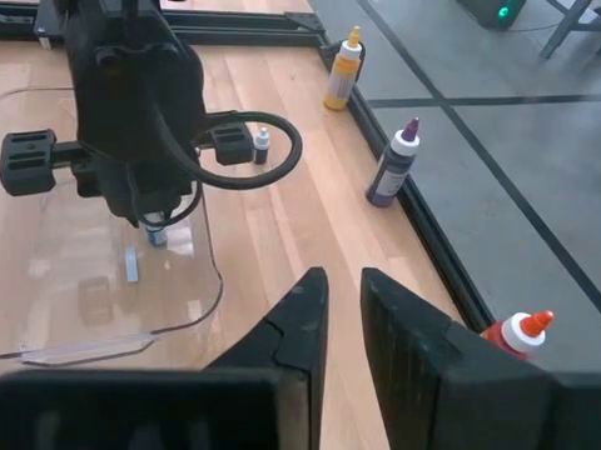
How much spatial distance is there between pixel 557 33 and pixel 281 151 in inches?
130.30

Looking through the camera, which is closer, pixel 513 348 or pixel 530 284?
pixel 513 348

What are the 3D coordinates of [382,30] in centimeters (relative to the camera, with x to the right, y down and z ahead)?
(54.9, -130.4, 269.8)

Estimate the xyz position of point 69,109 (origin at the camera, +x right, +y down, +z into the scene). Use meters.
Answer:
(-0.290, -0.146, 0.500)

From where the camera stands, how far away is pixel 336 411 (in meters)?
0.343

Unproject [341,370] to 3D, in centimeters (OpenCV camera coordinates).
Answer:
(3.7, 13.2, 36.5)

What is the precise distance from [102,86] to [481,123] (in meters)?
2.344

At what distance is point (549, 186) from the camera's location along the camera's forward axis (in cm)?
197.3

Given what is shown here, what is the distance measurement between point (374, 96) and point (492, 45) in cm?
132.6

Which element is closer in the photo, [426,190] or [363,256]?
[363,256]

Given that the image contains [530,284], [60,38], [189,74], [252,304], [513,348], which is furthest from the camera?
[530,284]

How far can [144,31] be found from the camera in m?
0.182

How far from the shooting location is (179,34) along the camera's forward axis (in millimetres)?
627

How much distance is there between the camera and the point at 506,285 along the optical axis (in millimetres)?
1545

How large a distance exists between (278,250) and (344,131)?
0.763ft

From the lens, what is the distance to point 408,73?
239.9cm

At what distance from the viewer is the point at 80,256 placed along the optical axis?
384mm

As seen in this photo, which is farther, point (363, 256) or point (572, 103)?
point (572, 103)

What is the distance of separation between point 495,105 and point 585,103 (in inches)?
28.61

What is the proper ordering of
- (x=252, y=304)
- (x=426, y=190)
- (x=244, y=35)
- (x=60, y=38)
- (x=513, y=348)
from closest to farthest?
(x=513, y=348) < (x=252, y=304) < (x=60, y=38) < (x=244, y=35) < (x=426, y=190)

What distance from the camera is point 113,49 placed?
7.11 inches

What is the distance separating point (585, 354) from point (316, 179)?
1.450 m

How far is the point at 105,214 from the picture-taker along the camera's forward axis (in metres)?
0.418
